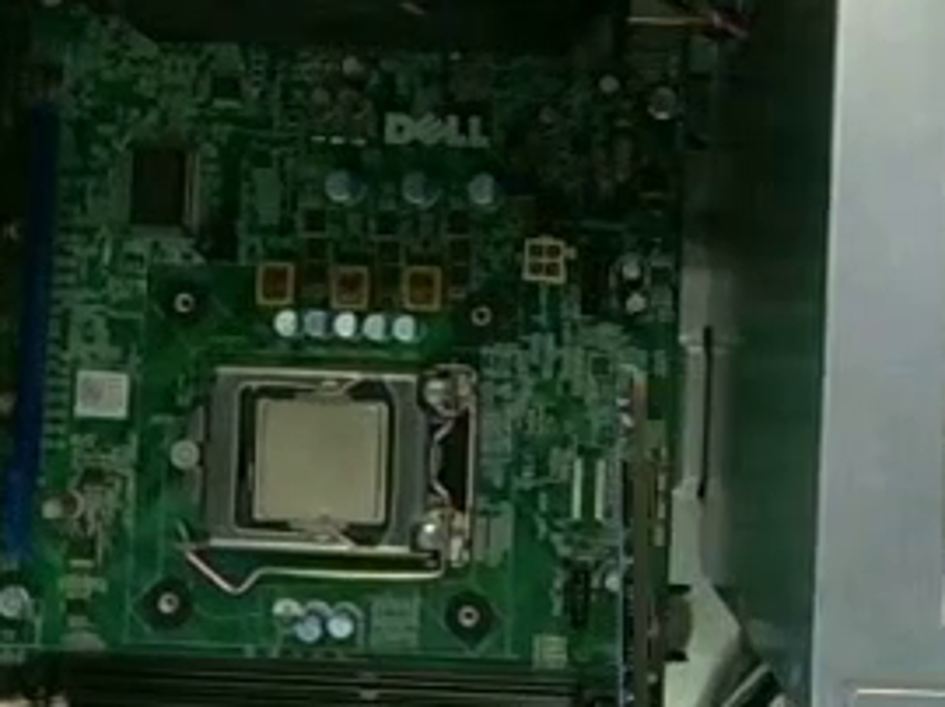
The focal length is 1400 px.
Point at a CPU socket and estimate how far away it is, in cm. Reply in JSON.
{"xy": [327, 460], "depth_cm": 34.2}
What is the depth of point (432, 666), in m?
0.344
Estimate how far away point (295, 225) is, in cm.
35.0
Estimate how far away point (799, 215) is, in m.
0.233
